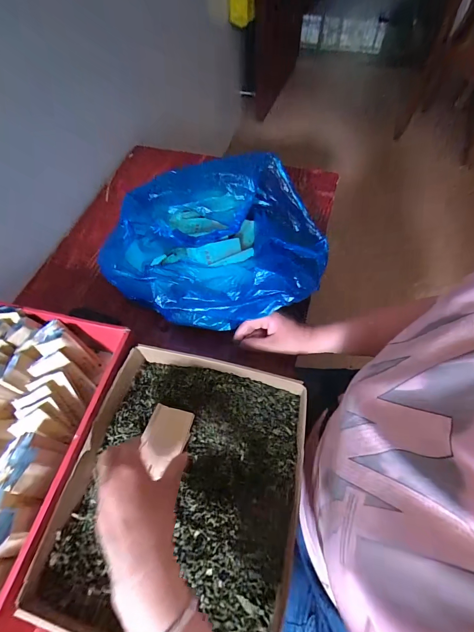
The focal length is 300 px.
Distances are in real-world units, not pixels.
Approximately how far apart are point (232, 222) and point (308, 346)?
25.8 cm

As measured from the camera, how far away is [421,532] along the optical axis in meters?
0.20

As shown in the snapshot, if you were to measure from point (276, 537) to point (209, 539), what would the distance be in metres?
0.08

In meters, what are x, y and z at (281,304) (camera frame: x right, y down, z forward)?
(0.069, -0.018, 0.471)

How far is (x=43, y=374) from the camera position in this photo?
0.46 m

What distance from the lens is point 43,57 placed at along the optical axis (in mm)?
583

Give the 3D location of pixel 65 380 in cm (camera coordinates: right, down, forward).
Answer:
(-25.9, 9.7, 46.0)

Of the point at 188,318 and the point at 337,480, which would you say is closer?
the point at 337,480

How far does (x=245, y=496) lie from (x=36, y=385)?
0.34 meters

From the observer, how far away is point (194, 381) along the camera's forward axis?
46.6cm

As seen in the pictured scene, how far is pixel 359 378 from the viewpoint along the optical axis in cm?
33.4

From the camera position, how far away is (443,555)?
182mm

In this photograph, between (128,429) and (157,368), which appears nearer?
(128,429)

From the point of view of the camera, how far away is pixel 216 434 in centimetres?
46.0

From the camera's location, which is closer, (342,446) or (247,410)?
(342,446)

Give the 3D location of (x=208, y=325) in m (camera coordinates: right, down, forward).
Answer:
(-0.047, 0.016, 0.489)

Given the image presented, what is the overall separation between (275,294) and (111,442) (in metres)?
0.32

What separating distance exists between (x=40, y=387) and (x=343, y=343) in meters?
0.46

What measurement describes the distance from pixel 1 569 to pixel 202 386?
0.979ft

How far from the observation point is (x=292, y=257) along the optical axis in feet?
1.81

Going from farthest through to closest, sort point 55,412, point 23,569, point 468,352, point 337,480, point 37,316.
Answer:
1. point 37,316
2. point 55,412
3. point 23,569
4. point 337,480
5. point 468,352

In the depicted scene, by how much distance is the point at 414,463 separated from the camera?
0.22 meters

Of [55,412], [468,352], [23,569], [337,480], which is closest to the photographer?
[468,352]
